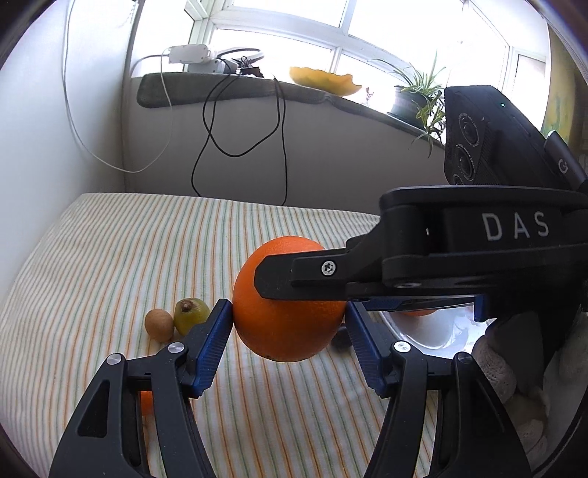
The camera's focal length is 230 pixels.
(1) Is the distance from the camera to the surface at column 239, row 416 greater than the distance to the surface at column 423, row 149? Return JSON.
Solution: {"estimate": false}
(2) Between the surface at column 129, row 403 and the surface at column 239, row 416, how far is it? [cm] Return JSON.
Solution: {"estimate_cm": 9.9}
(3) What's the distance to the surface at column 129, row 194 from the camera position? [cm] Return JSON.
Solution: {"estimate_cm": 28.4}
